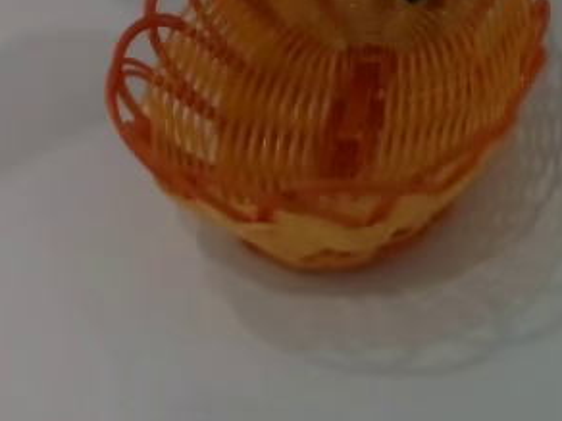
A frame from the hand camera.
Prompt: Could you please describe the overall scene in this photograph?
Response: A woven basket in orange and yellow tones rests on a plain, pale surface. It has a looped, darker orange rim, and it casts a soft, patterned shadow. The image is somewhat blurred.

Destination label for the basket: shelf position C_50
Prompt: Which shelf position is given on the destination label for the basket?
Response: The label gives shelf position C_50.

Prompt: the basket at x=337, y=129 vs the spot at x=235, y=337, which is further away
Format: JSON
Response: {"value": "basket at x=337, y=129"}

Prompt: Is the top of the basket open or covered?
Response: The top of the basket is open.

Prompt: Who's farther from the camera here, the spot at x=164, y=343 or the spot at x=322, y=139? Format: JSON
Response: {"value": "spot at x=322, y=139"}

Prompt: Give me the range from the camera to the spot at x=25, y=358. Report lengths in m. Format: JSON
Response: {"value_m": 0.315}

